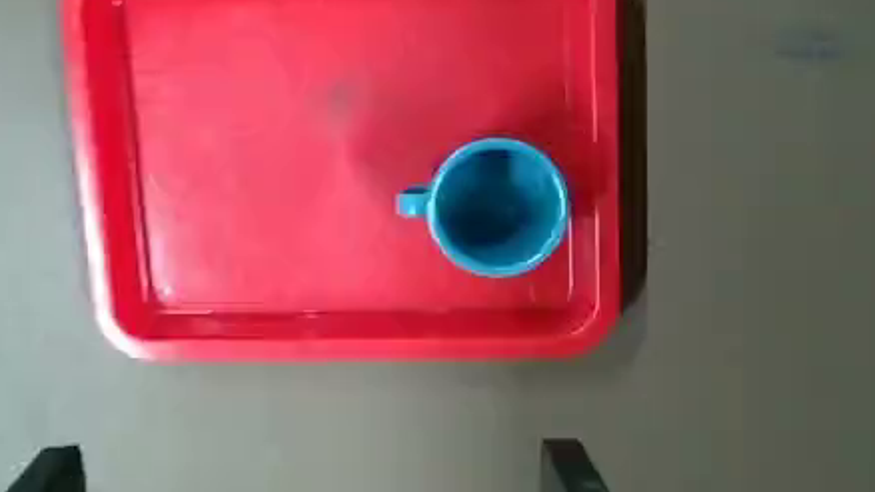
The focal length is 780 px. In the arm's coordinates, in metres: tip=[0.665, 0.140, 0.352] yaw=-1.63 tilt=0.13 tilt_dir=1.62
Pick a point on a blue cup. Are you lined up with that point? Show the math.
Blue cup: at (500, 209)
Going straight down, the gripper lands at: (417, 205)
Offset right in the image ≈ 0.049 m
Offset up in the image ≈ -0.009 m
Image right, in the arm's axes = (cos(yaw), sin(yaw)) = (cos(-1.63), sin(-1.63)) = (-0.059, -0.998)
Image up, in the arm's axes = (-sin(yaw), cos(yaw)) = (0.998, -0.059)
Move = offset right × image right + offset up × image up = 0.049 × (-0.059, -0.998) + (-0.009) × (0.998, -0.059) = (-0.012, -0.048) m
Goal = tip + move = (0.665, 0.140) + (-0.012, -0.048) = (0.653, 0.092) m
Distance to move = √((-0.012)² + (-0.048)²) = 0.049 m
Lined up (within 0.02 m)? 0.049 ≥ 0.02, so no
